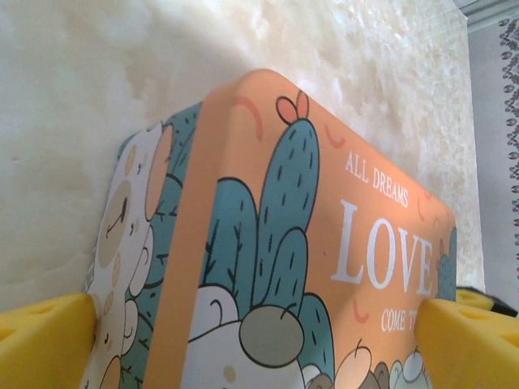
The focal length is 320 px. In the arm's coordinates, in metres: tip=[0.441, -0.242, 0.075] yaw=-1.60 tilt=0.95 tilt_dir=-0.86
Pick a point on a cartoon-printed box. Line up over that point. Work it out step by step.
Cartoon-printed box: at (271, 255)
Going straight down, the gripper lands at: (256, 313)
Gap right in the image ≈ -0.015 m (as if seen from straight overhead; perspective puts the point's pixel right of the landing spot)
Gap up in the image ≈ 0.018 m
Image right, in the arm's axes = (cos(yaw), sin(yaw)) = (cos(-1.60), sin(-1.60)) = (-0.029, -1.000)
Image up, in the arm's axes = (-sin(yaw), cos(yaw)) = (1.000, -0.029)
Move = gap right × image right + gap up × image up = -0.015 × (-0.029, -1.000) + 0.018 × (1.000, -0.029) = (0.018, 0.014) m
New position = tip + move = (0.441, -0.242) + (0.018, 0.014) = (0.459, -0.228) m
Length of the move = √(0.018² + 0.014²) = 0.023 m
Lined up already (within 0.02 m)? 0.023 ≥ 0.02, so no
